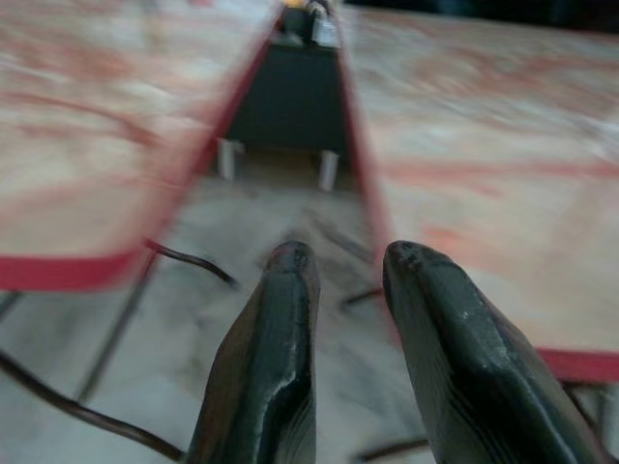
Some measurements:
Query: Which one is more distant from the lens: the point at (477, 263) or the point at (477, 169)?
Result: The point at (477, 169)
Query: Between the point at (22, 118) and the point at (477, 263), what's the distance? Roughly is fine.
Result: 25 cm
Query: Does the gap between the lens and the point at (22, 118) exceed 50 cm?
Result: Nope
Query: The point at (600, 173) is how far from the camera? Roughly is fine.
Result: 25 cm
